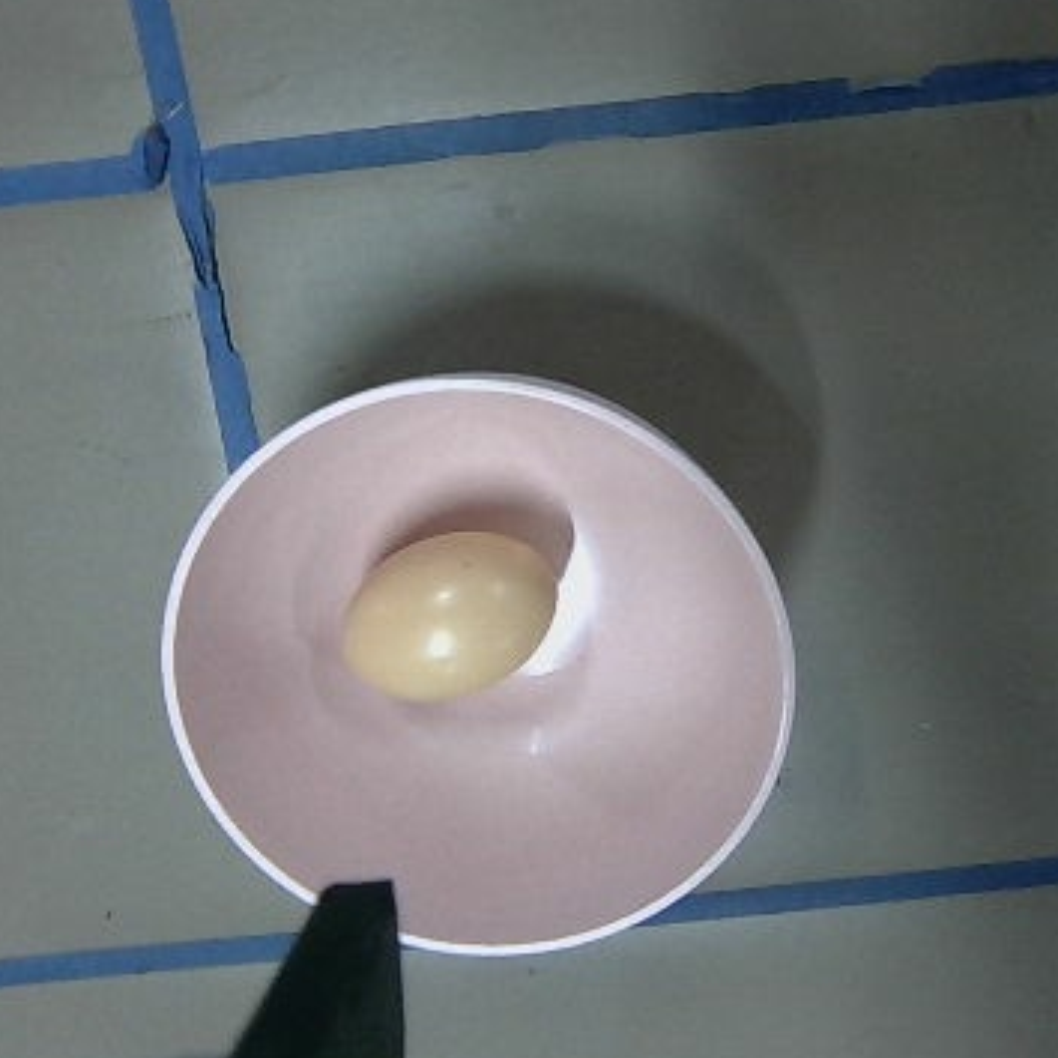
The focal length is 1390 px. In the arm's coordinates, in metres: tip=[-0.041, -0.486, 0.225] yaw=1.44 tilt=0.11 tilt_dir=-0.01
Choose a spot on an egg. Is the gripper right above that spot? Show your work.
Egg: pixel (452, 611)
Going straight down, the gripper lands at: (742, 438)
Offset right in the picture ~ -0.076 m
Offset up in the picture ~ -0.034 m
Picture right, in the arm's axes = (cos(yaw), sin(yaw)) = (cos(1.44), sin(1.44)) = (0.130, 0.991)
Picture up, in the arm's axes = (-sin(yaw), cos(yaw)) = (-0.991, 0.130)
Move = offset right * picture right + offset up * picture up = -0.076 * (0.130, 0.991) + (-0.034) * (-0.991, 0.130) = (0.024, -0.080) m
New position = tip + move = (-0.041, -0.486) + (0.024, -0.080) = (-0.017, -0.566) m
Length of the move = sqrt(0.024**2 + (-0.080)**2) = 0.084 m
Lined up (within 0.02 m)? 0.084 >= 0.02, so no
